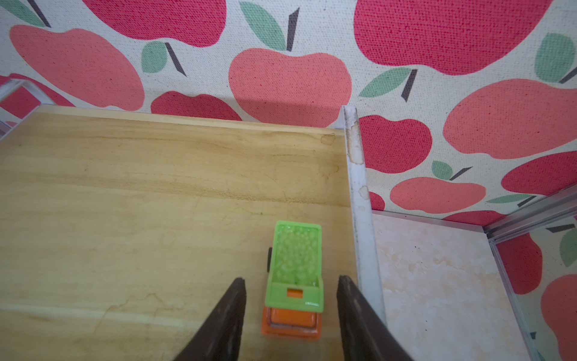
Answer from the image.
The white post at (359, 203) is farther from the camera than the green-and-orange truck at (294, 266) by 2.2cm.
